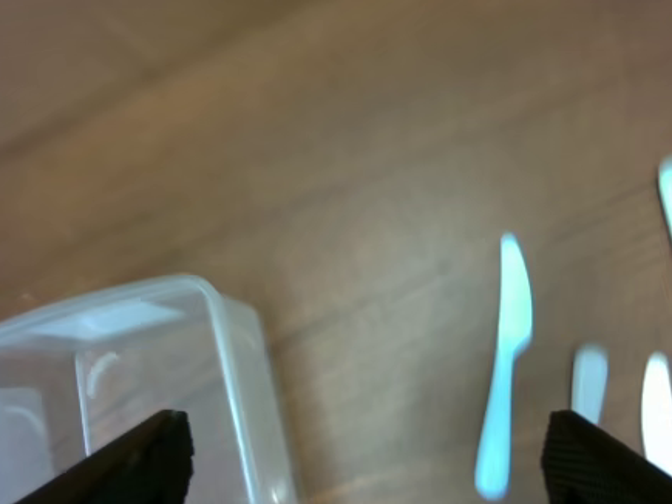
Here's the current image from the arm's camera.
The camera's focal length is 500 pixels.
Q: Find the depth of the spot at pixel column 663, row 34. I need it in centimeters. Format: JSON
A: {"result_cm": 35.5}
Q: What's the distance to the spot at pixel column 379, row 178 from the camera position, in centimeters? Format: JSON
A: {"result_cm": 38.6}
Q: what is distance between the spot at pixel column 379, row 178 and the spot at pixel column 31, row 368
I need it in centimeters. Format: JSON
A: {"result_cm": 31.4}
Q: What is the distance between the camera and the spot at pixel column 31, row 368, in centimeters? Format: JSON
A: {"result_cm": 40.7}
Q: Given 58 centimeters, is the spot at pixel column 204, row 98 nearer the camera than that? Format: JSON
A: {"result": true}
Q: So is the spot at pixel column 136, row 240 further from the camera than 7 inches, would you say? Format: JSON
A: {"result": true}
